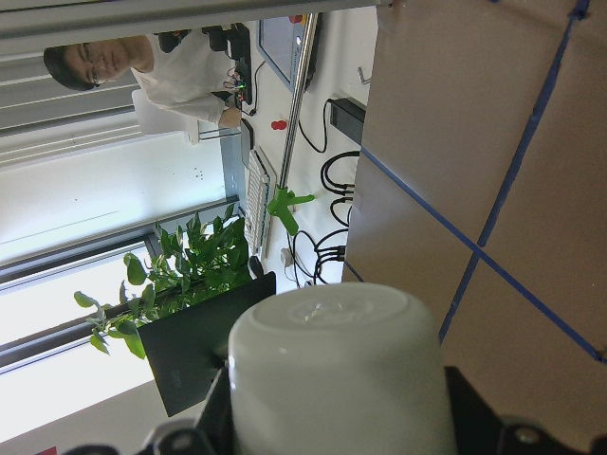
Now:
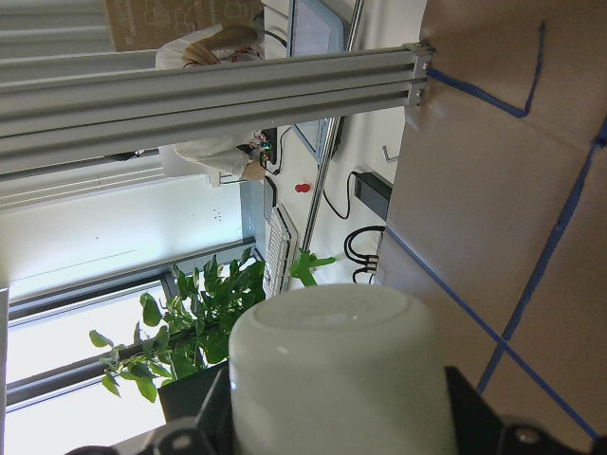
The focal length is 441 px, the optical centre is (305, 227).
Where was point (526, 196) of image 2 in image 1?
[502, 89]
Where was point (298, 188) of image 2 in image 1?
[274, 125]
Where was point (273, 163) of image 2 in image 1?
[249, 103]
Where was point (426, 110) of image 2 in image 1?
[398, 11]
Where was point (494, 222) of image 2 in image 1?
[469, 123]
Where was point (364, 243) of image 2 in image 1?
[341, 172]
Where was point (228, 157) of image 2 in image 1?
[203, 103]
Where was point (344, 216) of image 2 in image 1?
[322, 149]
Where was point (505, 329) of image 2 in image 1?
[481, 235]
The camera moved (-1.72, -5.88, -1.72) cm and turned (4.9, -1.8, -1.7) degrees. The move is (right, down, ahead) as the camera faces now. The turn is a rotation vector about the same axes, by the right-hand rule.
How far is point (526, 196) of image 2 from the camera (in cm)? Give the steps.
In image 1: (502, 89)
Lens distortion: small
Corrected for the turn = (502, 89) rotated by (-4.9, 1.8, 1.7) degrees = (518, 134)
Parallax in y = 134 - 196 = -62 px
Pixels from centre = 134 - 227 = -93 px
Depth = (focal length * move down - pixels from centre * move ahead) / parallax = (441 * (-5.88) - (-93) * (-1.72)) / (-62) = (-2593.08 - 159.96) / (-62) = -2753.04 / (-62) = 44.4 cm
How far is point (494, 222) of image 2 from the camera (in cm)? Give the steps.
In image 1: (469, 123)
Lens distortion: small
Corrected for the turn = (469, 123) rotated by (-4.9, 1.8, 1.7) degrees = (485, 166)
Parallax in y = 166 - 222 = -56 px
Pixels from centre = 166 - 227 = -61 px
Depth = (focal length * move down - pixels from centre * move ahead) / parallax = (441 * (-5.88) - (-61) * (-1.72)) / (-56) = (-2593.08 - 104.92) / (-56) = -2698 / (-56) = 48.2 cm
